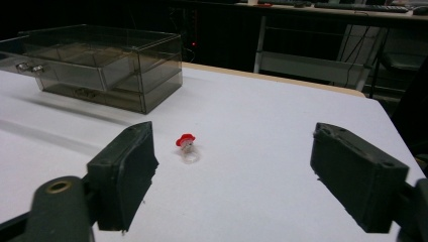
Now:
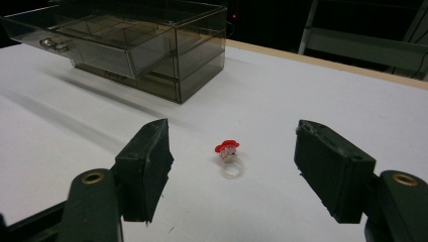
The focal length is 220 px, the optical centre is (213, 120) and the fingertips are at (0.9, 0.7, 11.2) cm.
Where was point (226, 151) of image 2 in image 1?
[185, 143]
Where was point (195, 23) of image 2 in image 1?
[154, 48]
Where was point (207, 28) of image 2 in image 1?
[165, 52]
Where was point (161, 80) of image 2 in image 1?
[127, 96]
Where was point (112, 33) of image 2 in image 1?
[82, 58]
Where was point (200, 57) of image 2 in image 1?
[160, 76]
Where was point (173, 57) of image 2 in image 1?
[137, 75]
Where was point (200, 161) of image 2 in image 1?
[165, 154]
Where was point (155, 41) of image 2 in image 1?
[121, 62]
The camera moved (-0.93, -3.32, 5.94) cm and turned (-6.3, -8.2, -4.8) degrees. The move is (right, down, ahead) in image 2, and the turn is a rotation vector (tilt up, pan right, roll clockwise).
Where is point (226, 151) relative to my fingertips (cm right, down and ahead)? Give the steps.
In image 1: (185, 143)
Lens distortion: small
With the camera's turn undone = (185, 143) rotated by (6.3, 8.2, 4.8) degrees = (216, 118)
Parallax in y = 118 - 151 = -33 px
Pixels from centre = 118 - 120 = -2 px
Depth = (focal length * move down - pixels from centre * move ahead) / parallax = (220 * (-3.32) - (-2) * 5.94) / (-33) = (-730.4 - (-11.88)) / (-33) = -718.52 / (-33) = 21.8 cm
Right of the camera = (x - centre x) * depth / focal length = (226 - 213) * 21.8 / 220 = 1.3 cm
Down from the camera = (y - centre y) * depth / focal length = (151 - 120) * 21.8 / 220 = 3.1 cm
Offset = (right, down, depth) - fingertips = (1.3, 3.1, 21.8) - (0.9, 0.7, 11.2) = (0.4, 2.4, 10.6) cm
Is that point where the fingertips would close? no
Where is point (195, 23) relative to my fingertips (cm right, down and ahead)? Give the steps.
In image 1: (154, 48)
Lens distortion: small
With the camera's turn undone = (154, 48) rotated by (6.3, 8.2, 4.8) degrees = (192, 19)
Parallax in y = 19 - 23 = -4 px, too small to triangulate
Depth: about 27.0 cm
Right of the camera = (x - centre x) * depth / focal length = (195 - 213) * 27.0 / 220 = -2.2 cm
Down from the camera = (y - centre y) * depth / focal length = (23 - 120) * 27.0 / 220 = -11.9 cm
Offset = (right, down, depth) - fingertips = (-2.2, -11.9, 27.0) - (0.9, 0.7, 11.2) = (-3.1, -12.6, 15.8) cm
Is that point where the fingertips would close? no
